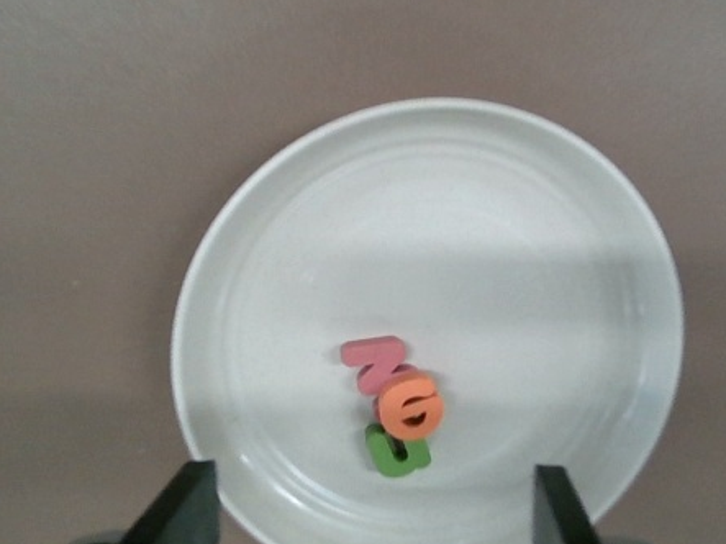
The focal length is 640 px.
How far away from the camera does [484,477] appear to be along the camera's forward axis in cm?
27.4

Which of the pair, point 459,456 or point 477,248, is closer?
point 477,248

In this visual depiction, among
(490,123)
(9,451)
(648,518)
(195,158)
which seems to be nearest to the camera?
(490,123)

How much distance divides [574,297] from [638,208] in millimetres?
46

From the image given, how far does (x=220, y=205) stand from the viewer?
0.250 m

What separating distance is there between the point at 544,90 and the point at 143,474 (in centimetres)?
22.6

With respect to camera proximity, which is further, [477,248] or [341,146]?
[477,248]

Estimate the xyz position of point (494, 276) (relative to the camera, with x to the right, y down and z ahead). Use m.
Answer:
(0.053, 0.002, 0.255)

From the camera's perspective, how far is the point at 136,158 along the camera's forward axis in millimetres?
245

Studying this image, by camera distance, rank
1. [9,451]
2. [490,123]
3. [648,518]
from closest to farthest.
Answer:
[490,123] < [9,451] < [648,518]

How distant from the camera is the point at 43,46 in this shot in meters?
0.235

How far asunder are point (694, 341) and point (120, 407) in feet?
0.803

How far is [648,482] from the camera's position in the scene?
28.3 cm

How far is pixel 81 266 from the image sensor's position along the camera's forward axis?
0.252m

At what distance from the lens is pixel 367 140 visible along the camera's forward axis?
0.754 ft

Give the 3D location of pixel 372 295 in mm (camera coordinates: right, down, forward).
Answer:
(4, 9, 256)

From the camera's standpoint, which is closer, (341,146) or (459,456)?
(341,146)

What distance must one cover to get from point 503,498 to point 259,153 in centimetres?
17.9

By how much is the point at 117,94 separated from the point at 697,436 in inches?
11.20

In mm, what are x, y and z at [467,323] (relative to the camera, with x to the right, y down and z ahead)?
(43, 21, 259)

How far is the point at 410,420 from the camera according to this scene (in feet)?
0.865

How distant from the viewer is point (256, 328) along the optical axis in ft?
0.834

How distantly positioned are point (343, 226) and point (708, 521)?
0.223 meters
